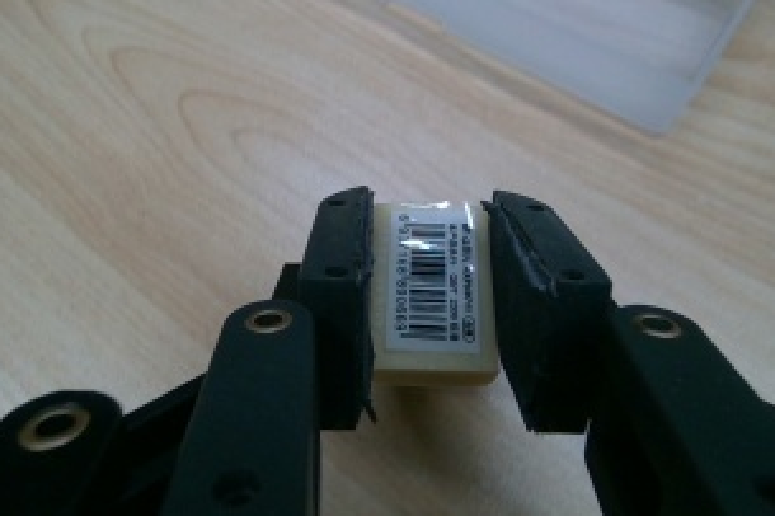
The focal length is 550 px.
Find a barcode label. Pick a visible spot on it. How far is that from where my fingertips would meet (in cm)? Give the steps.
Where the fingertips would meet: at (429, 250), depth ≈ 11.2 cm
Barcode label: at (433, 303), depth ≈ 9.2 cm
Ahead = object depth − fingertip depth = 9.2 − 11.2 = -2.0 cm
Right of the fingertips ≈ -0.1 cm
Down from the fingertips ≈ 0.8 cm
Straight-line distance = √(ahead² + right² + down²) = √((-2.0)² + (-0.1)² + 0.8²) = 2.2 cm
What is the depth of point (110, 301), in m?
0.122
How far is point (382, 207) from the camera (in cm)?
10.4
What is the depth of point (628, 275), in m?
0.129
